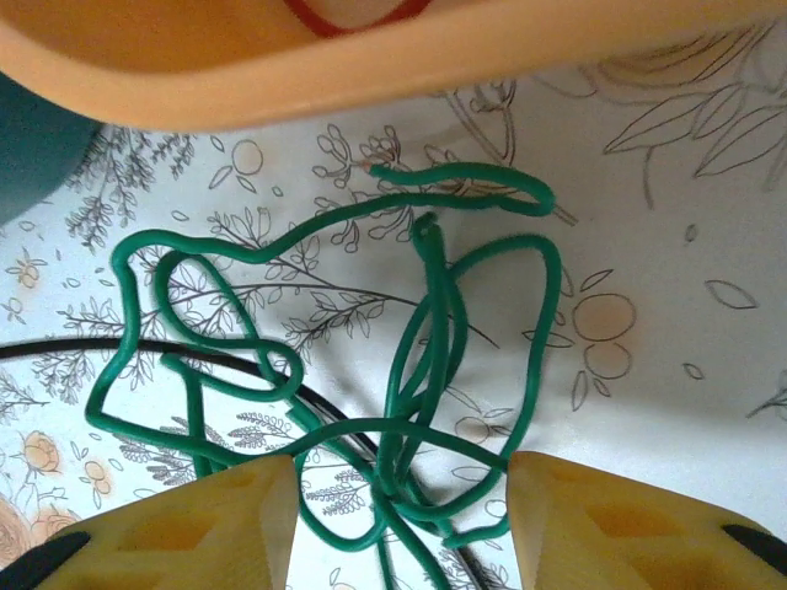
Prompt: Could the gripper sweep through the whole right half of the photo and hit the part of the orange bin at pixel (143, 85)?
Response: no

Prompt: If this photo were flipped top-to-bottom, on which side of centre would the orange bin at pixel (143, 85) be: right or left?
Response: left

